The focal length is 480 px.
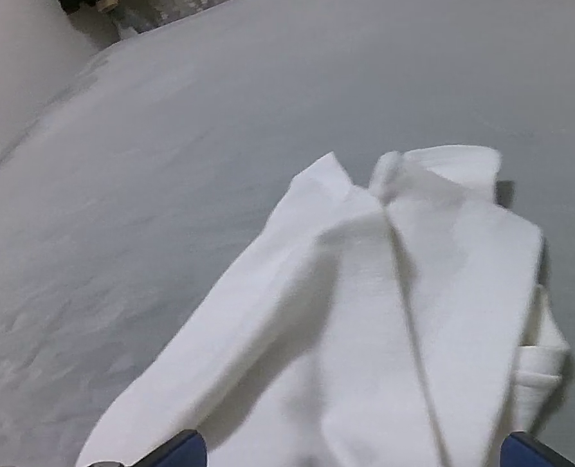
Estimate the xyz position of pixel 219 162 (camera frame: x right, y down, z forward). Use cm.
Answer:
(-7.0, -7.4, 48.9)

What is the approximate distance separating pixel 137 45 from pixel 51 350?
1.39 m

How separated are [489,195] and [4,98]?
230.8 centimetres

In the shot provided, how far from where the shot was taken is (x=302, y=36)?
73.3 centimetres

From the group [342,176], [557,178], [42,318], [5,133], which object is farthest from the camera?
[5,133]

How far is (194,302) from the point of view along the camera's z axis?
13.23 inches

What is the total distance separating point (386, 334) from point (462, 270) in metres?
0.06

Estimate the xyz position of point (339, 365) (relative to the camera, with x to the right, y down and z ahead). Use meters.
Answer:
(0.022, 0.056, 0.197)

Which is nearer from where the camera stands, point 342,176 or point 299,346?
point 299,346

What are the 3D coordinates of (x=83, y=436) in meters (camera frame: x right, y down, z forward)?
(-0.146, 0.131, 0.289)

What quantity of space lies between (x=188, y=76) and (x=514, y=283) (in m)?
0.75

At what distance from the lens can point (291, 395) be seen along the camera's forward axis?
18.4cm

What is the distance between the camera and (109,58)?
5.311 ft

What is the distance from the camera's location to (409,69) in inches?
19.05

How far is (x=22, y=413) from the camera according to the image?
33.9 centimetres

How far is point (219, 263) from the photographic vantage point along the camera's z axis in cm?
35.8

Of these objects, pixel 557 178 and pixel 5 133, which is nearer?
pixel 557 178

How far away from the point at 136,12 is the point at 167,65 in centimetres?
186.7

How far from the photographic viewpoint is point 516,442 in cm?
11.0

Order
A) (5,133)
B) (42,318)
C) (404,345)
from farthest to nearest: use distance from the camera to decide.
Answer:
(5,133), (42,318), (404,345)

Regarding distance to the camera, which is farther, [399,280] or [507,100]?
[507,100]

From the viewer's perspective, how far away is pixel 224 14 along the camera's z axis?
1.23m

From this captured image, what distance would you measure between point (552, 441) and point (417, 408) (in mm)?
64
